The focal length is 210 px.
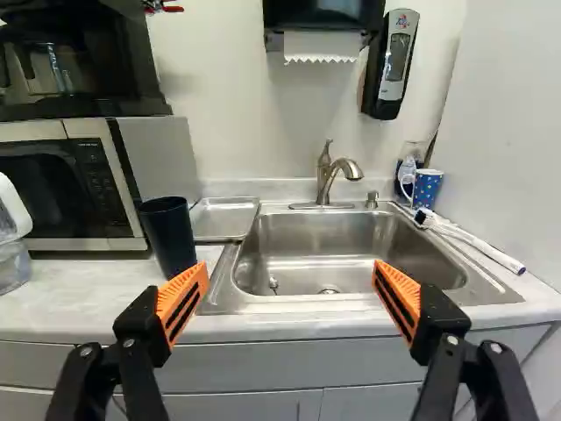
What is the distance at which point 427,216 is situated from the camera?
24.86 inches

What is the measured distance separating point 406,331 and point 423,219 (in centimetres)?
61.6

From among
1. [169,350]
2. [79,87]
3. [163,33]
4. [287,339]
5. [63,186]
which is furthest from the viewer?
[163,33]

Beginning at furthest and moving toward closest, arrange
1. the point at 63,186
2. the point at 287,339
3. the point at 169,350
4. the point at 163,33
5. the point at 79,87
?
1. the point at 163,33
2. the point at 79,87
3. the point at 63,186
4. the point at 287,339
5. the point at 169,350

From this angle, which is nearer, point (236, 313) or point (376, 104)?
point (236, 313)

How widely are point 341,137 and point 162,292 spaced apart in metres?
0.828

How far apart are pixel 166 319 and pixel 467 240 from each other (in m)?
0.724

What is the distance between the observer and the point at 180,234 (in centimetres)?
41.6

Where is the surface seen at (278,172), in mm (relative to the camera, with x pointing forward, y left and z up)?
(868, 43, 192)

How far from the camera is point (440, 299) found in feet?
0.403

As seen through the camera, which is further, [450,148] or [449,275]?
[450,148]

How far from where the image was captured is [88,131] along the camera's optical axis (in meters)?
0.385

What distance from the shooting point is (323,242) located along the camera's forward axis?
0.816 m

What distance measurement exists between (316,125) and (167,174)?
54.3cm

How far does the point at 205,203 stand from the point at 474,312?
84.1cm

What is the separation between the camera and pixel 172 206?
450 mm

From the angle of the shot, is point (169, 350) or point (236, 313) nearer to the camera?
point (169, 350)

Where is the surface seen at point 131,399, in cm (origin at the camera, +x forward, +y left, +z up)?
(8.1, 6.3, -7.2)

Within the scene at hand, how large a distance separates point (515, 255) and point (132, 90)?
99.4 cm

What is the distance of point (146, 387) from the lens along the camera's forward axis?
8.6cm

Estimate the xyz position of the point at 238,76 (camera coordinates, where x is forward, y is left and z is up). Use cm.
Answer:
(71.9, 17.2, 49.0)

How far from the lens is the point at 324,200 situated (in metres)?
0.793

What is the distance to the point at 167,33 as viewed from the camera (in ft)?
2.158
